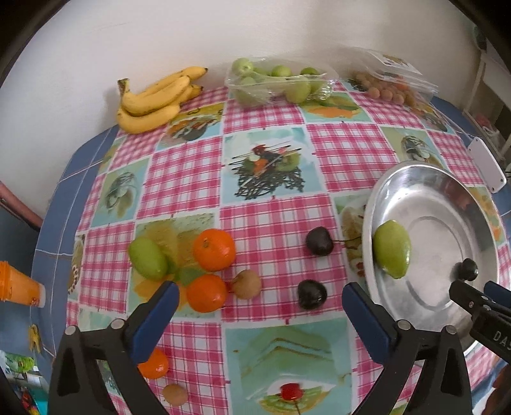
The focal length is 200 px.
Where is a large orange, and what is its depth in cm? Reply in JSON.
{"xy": [213, 247], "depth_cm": 16.4}
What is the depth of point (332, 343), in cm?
14.3
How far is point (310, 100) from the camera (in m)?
0.276
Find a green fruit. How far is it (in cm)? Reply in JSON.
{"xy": [391, 239], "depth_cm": 14.3}
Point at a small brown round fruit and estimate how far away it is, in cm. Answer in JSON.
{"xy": [245, 286], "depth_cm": 15.7}
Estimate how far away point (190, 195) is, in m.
0.232
